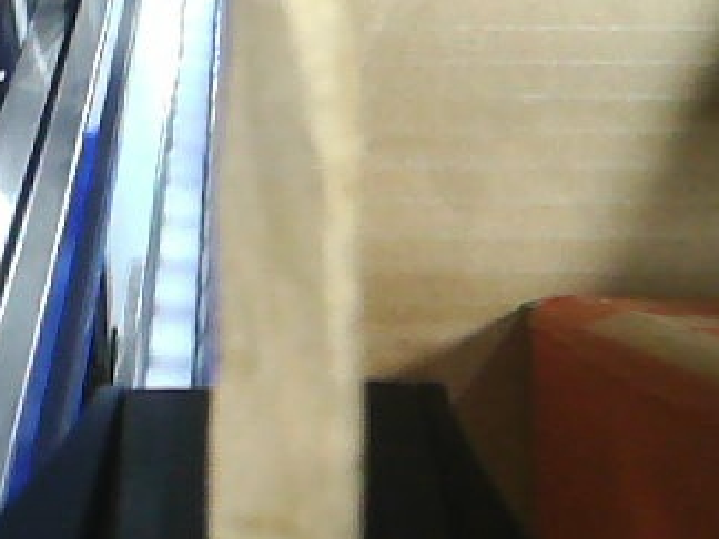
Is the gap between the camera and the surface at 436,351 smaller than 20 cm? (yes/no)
No

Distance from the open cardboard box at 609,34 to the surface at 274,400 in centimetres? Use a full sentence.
From the surface at 274,400 to the open cardboard box at 609,34 it is 20.7 cm.

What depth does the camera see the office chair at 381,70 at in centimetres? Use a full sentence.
I can't see the office chair here.

